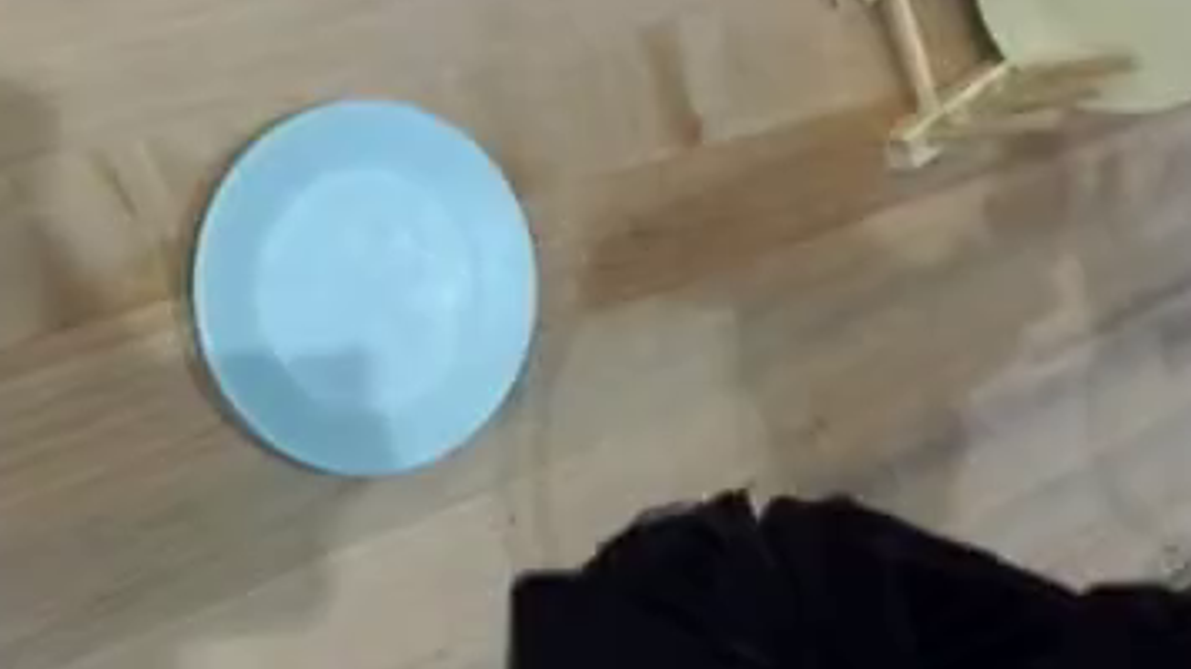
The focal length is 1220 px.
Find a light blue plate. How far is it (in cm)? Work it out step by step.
Pixel: (366, 242)
Edges: (362, 102), (362, 473)
Size in pixels = 473 − 102 = 371 px
True size ≈ 11.3 cm
Depth = focal length × true size ÷ size in pixels = 1220 × 11.3 ÷ 371 = 37.2 cm
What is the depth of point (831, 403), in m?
0.49
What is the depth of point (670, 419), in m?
0.45
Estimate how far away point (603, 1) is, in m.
0.41
